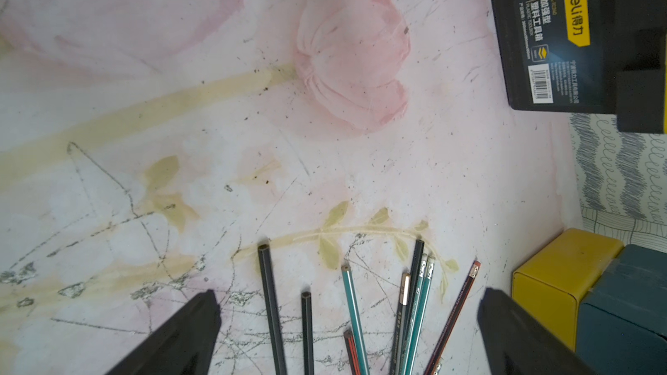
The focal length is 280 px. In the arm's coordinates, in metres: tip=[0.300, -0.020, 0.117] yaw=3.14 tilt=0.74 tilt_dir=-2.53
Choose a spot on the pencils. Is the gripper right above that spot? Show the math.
Pencils: at (355, 321)
Going straight down, the gripper lands at: (254, 227)
Offset right in the picture ≈ 0.078 m
Offset up in the picture ≈ -0.088 m
Picture right, in the arm's axes = (cos(yaw), sin(yaw)) = (cos(3.14), sin(3.14)) = (-1.000, 0.002)
Picture up, in the arm's axes = (-sin(yaw), cos(yaw)) = (-0.002, -1.000)
Move = offset right × picture right + offset up × picture up = 0.078 × (-1.000, 0.002) + (-0.088) × (-0.002, -1.000) = (-0.078, 0.088) m
New position = tip + move = (0.300, -0.020) + (-0.078, 0.088) = (0.222, 0.068) m
Length of the move = √((-0.078)² + 0.088²) = 0.118 m
Lined up (within 0.02 m)? 0.118 ≥ 0.02, so no
